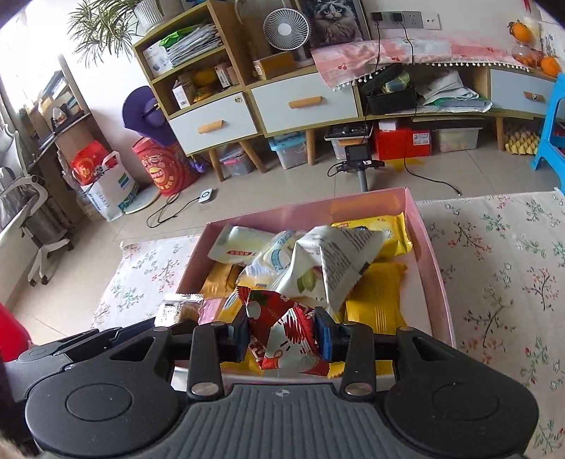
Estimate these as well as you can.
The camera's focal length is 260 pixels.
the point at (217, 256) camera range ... 0.29 m
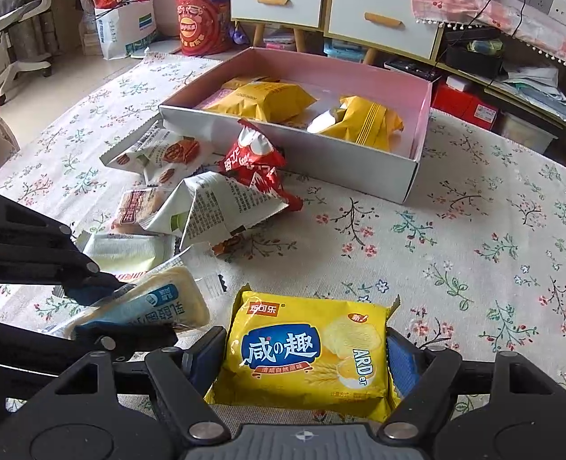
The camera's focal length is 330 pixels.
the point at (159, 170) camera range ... 0.27 m
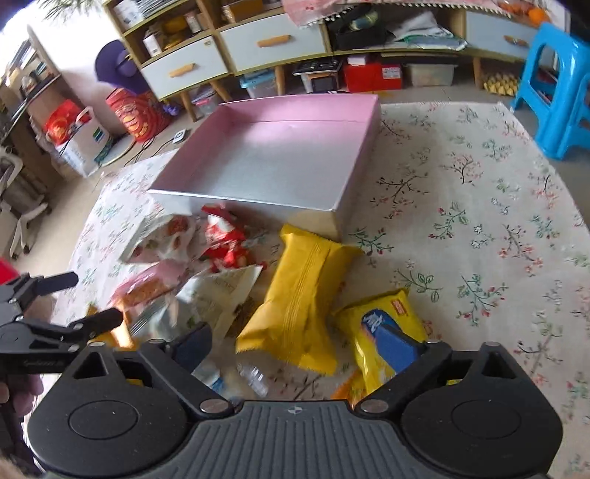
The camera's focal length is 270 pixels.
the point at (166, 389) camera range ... 0.06 m
